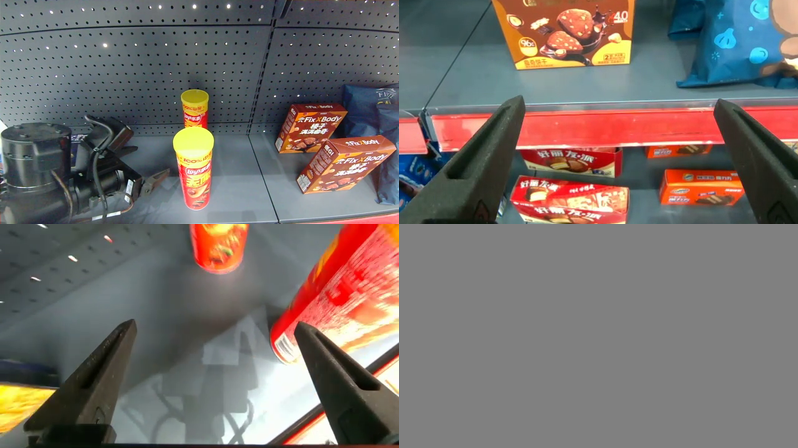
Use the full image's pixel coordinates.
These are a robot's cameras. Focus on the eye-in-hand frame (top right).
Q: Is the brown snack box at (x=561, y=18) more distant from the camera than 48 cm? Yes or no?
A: no
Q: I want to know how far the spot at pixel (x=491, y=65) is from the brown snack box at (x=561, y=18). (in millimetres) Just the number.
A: 111
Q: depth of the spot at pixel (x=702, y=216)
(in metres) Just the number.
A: 0.557
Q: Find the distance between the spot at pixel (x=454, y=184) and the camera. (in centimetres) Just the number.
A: 7.3
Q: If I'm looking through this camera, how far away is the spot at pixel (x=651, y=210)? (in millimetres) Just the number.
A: 571
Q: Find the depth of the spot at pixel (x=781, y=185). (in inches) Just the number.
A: 2.9
